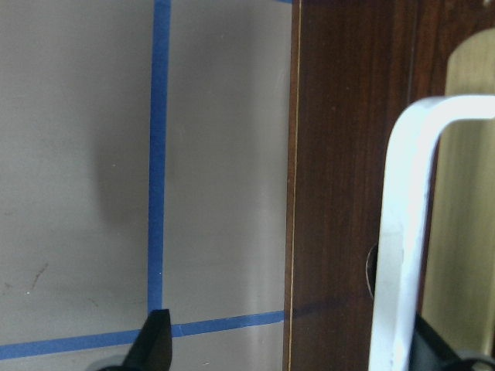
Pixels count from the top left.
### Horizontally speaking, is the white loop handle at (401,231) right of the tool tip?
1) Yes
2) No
1

